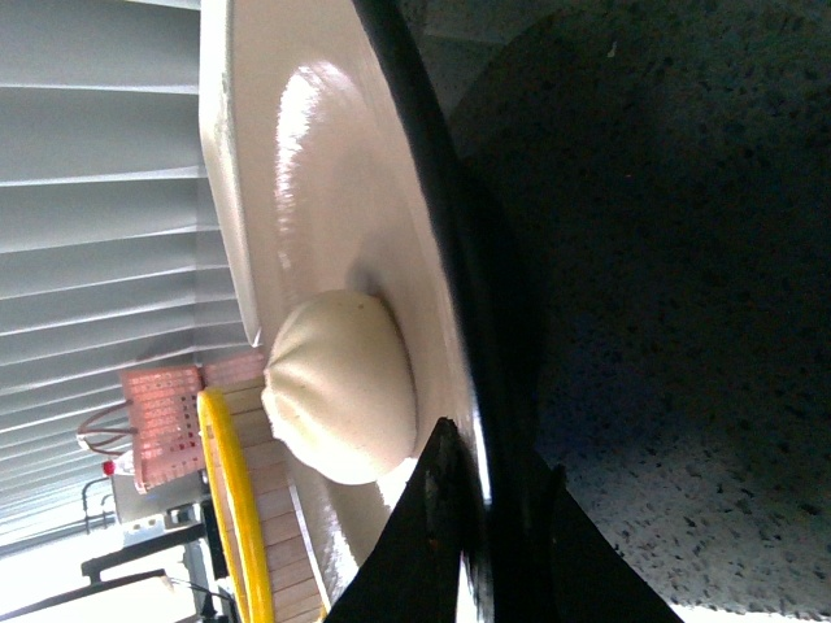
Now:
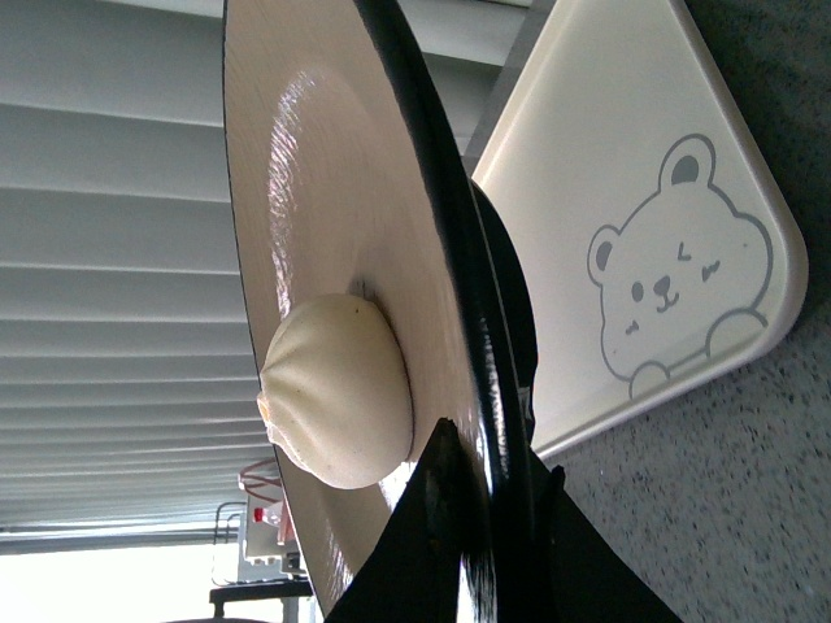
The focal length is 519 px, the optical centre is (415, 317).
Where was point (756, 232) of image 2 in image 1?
out of view
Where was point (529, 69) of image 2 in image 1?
out of view
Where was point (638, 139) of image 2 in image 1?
out of view
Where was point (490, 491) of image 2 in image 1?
on the gripper
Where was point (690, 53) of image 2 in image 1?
out of view
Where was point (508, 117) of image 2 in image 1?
out of view
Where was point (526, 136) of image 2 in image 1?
out of view
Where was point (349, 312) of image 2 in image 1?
moved
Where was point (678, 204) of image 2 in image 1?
out of view
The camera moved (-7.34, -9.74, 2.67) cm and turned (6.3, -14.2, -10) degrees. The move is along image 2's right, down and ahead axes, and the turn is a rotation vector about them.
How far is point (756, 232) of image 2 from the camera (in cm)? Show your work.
Same point in image 1: out of view, so can't triangulate
Depth by eye ~ 18.6 cm
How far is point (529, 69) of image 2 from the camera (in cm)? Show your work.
Same point in image 1: out of view, so can't triangulate
Depth by eye ~ 35.5 cm
